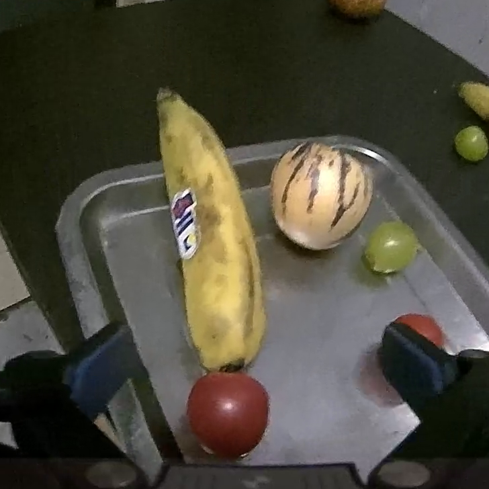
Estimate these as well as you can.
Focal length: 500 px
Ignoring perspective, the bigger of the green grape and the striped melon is the striped melon.
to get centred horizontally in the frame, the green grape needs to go left.
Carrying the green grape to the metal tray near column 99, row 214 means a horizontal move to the left in the frame.
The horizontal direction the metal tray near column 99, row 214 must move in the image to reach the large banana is right.
